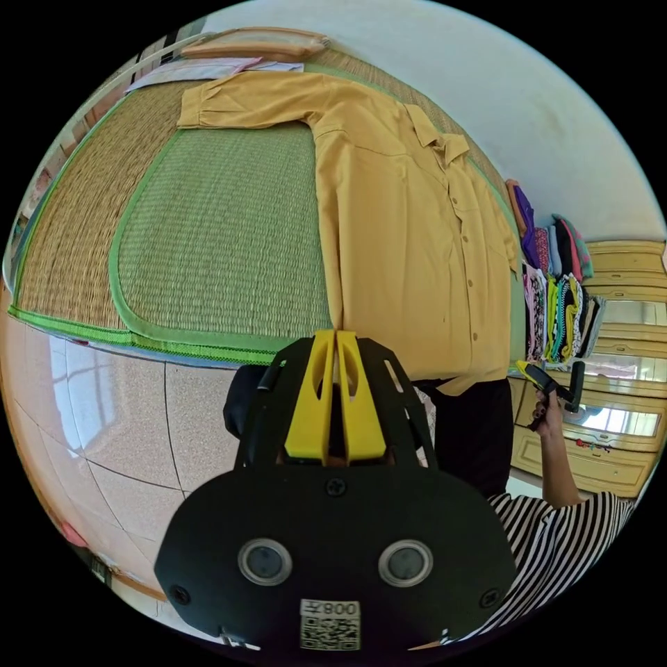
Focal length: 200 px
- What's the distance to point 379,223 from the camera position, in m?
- 0.282 m
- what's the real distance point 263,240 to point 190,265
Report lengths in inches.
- 3.7 in
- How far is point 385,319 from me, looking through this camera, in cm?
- 28.8 cm
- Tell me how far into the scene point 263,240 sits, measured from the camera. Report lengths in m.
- 0.215 m
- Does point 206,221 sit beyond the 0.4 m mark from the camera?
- no
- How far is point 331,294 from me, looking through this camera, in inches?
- 9.6 in
